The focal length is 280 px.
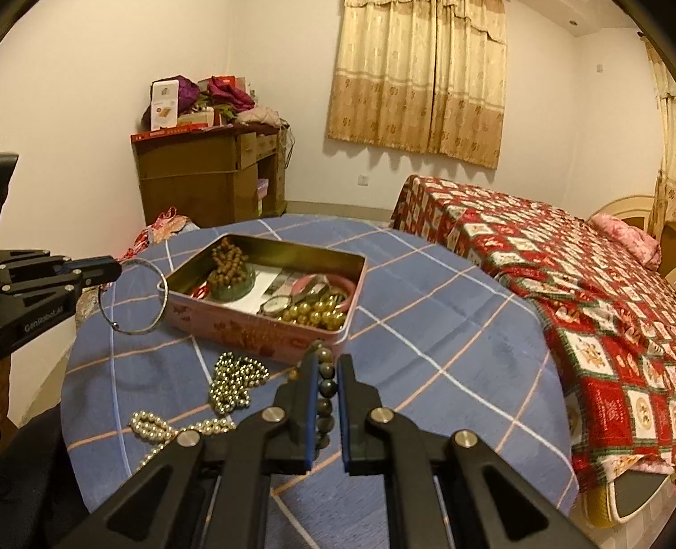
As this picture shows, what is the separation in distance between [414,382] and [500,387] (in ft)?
0.30

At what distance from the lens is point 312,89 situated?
1.87 meters

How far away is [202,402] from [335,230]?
381 millimetres

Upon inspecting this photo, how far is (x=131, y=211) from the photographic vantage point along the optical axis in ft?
3.60

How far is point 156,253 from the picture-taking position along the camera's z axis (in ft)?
1.22

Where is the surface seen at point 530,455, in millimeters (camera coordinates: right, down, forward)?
(161, 142, 145)

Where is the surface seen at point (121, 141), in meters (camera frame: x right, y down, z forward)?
(-1.014, -0.667, 0.890)

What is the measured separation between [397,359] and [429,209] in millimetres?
919

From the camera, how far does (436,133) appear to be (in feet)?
6.40

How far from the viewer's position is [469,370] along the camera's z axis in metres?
0.24

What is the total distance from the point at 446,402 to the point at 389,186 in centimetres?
231.1

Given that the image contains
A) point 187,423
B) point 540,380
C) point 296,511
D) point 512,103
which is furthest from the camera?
point 512,103

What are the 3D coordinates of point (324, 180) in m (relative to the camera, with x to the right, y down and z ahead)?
(-0.111, -0.823, 2.304)

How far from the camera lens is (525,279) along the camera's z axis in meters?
0.44

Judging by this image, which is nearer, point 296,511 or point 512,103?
point 296,511

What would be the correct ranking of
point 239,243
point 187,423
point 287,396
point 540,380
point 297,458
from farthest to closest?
point 239,243 > point 540,380 > point 187,423 > point 287,396 > point 297,458

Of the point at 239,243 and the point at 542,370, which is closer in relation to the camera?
the point at 542,370

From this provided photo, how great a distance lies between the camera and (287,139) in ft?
6.76

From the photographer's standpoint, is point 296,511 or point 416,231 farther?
point 416,231

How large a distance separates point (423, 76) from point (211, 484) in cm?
245.9

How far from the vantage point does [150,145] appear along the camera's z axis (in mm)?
1021

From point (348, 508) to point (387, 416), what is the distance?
120 mm

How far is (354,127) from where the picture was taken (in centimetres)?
199.1
